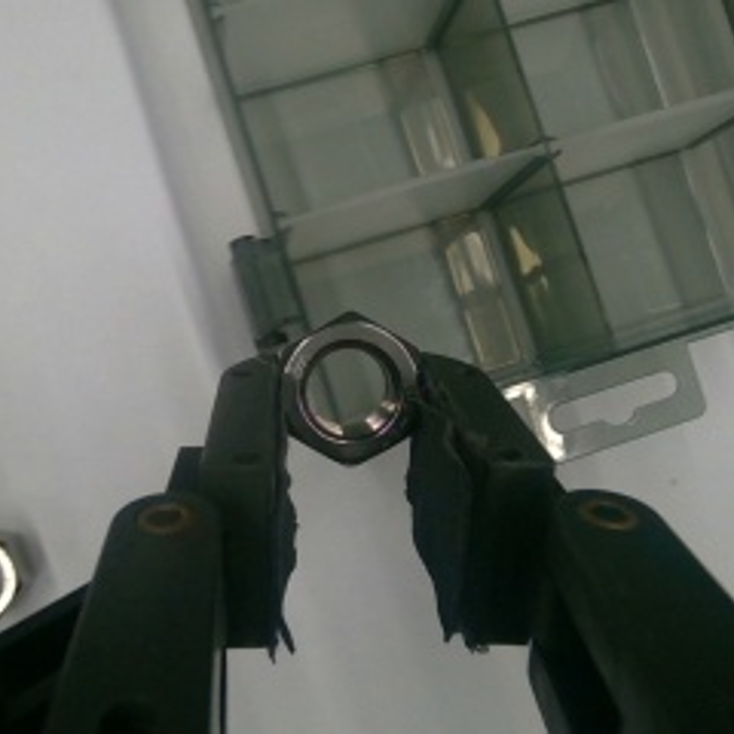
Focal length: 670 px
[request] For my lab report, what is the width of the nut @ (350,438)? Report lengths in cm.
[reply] 1.9 centimetres
